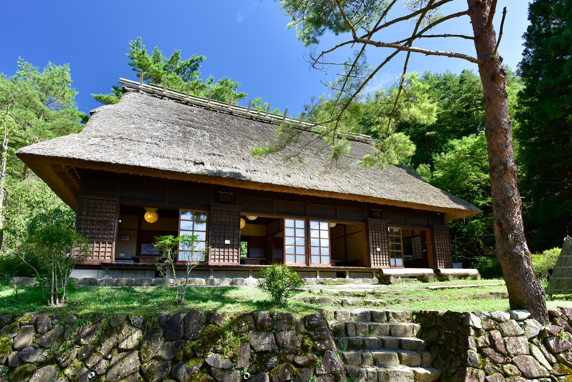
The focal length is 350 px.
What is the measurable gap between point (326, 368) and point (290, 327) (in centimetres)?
57

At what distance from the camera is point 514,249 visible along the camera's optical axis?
4.66 metres

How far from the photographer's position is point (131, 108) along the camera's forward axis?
9.26 meters

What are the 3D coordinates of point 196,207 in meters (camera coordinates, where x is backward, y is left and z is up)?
(-8.18, 2.06, -0.38)

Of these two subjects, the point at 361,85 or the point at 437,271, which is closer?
the point at 361,85

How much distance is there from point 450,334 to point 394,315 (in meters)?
0.85

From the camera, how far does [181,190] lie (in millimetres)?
8086

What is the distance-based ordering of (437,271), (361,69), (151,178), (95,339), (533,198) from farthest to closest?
(533,198), (437,271), (151,178), (361,69), (95,339)

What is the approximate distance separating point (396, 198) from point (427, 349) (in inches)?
223

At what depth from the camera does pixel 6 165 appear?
14789 mm

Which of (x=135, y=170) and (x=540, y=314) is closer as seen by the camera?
(x=540, y=314)

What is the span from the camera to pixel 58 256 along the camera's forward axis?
14.9ft

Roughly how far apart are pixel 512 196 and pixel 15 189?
1523cm

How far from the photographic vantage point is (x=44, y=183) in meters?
14.9

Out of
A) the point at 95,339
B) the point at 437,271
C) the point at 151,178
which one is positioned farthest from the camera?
the point at 437,271

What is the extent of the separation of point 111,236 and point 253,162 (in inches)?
138

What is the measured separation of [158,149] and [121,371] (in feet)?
16.6

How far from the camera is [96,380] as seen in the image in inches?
137

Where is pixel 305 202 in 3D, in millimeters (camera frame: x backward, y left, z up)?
(-9547, -534, -318)

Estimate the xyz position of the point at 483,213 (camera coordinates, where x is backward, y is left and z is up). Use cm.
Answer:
(-1577, -878, -100)

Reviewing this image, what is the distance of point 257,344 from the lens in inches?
152

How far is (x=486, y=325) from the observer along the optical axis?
14.0ft

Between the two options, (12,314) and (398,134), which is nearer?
(12,314)
